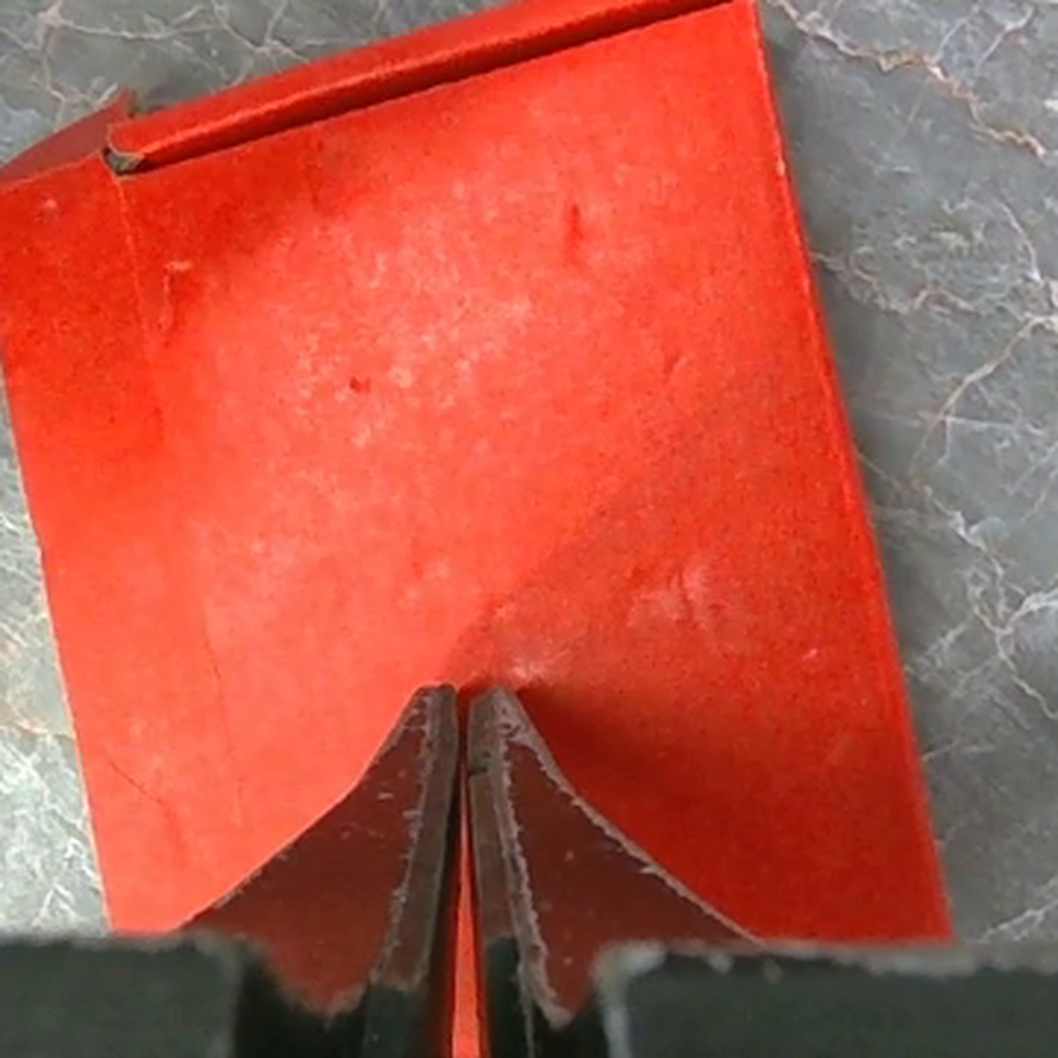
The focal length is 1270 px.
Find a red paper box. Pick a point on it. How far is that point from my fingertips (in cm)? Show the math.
Where the fingertips would meet: pixel (462, 711), depth ≈ 15.0 cm
Red paper box: pixel (433, 445), depth ≈ 15.2 cm
Ahead = object depth - fingertip depth = 15.2 - 15.0 = 0.2 cm
Right of the fingertips ≈ -0.3 cm
Down from the fingertips ≈ -3.1 cm
Distance = √(ahead² + right² + down²) = √(0.2² + (-0.3)² + (-3.1)²) = 3.1 cm
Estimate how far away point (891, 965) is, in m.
0.034
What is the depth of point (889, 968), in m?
0.034
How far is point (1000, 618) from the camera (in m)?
0.163
